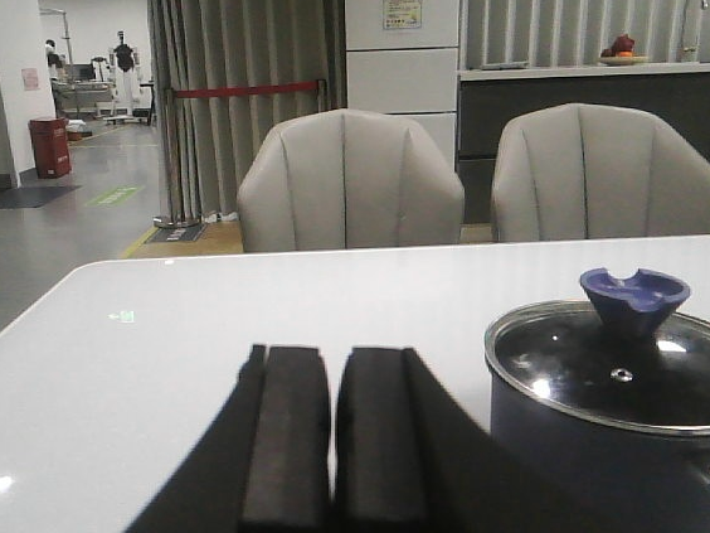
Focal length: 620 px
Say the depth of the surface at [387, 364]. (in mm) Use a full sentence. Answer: Looking through the camera, the surface at [387, 364] is about 106 mm away.
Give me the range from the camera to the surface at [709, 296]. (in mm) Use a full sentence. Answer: The distance between the lens and the surface at [709, 296] is 722 mm.
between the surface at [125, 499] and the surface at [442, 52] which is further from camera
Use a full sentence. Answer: In terms of distance to the camera, between the surface at [125, 499] and the surface at [442, 52] the larger belongs to the surface at [442, 52].
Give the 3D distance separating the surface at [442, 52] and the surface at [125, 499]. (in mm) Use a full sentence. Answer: The estimated distance from the surface at [125, 499] to the surface at [442, 52] is 2902 mm.
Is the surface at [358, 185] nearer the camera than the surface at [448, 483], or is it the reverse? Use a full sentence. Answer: The surface at [358, 185] and the surface at [448, 483] differ in depth, and the closer of them is the surface at [448, 483].
